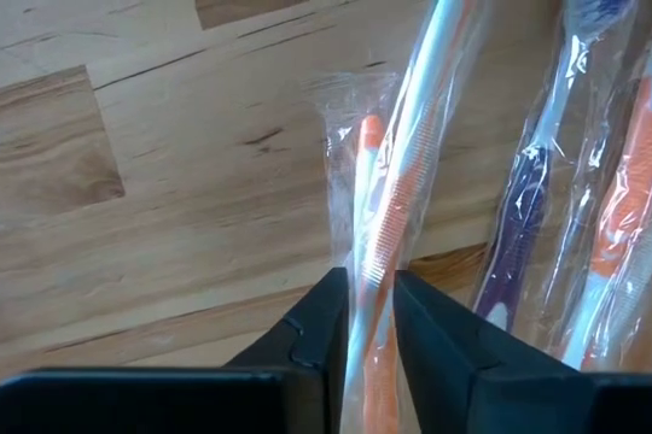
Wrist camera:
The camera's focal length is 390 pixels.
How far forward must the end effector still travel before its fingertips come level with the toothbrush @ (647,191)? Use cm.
1.3 centimetres
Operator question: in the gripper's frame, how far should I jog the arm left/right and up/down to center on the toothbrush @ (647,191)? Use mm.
Right: 82 millimetres and up: 25 millimetres
